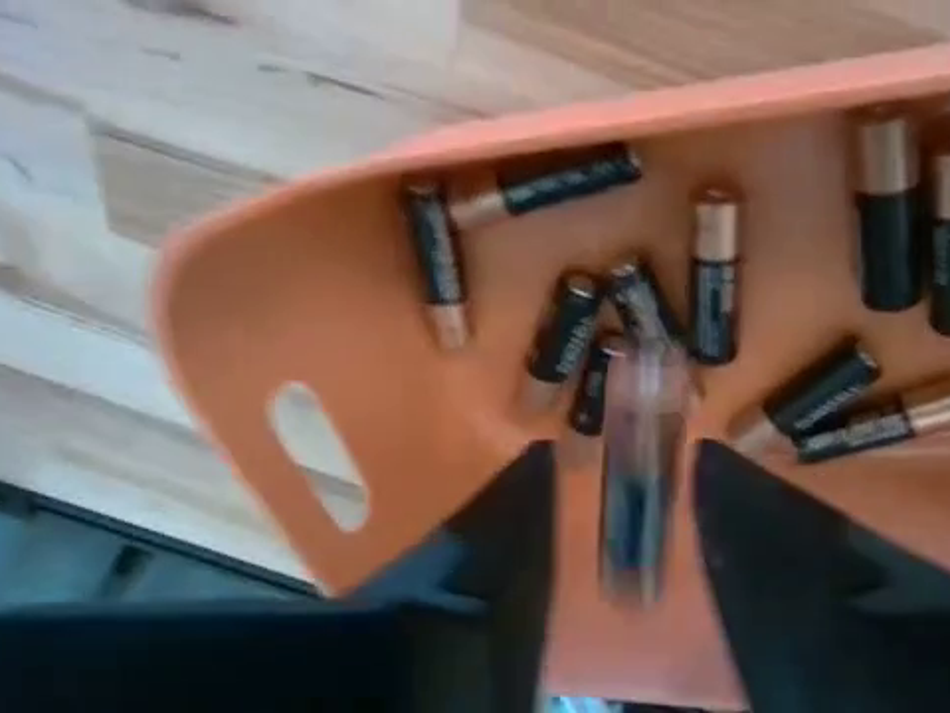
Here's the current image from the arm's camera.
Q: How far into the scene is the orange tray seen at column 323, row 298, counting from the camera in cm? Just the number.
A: 15.9
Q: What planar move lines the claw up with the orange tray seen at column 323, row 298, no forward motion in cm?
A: left 7.1, up 1.4
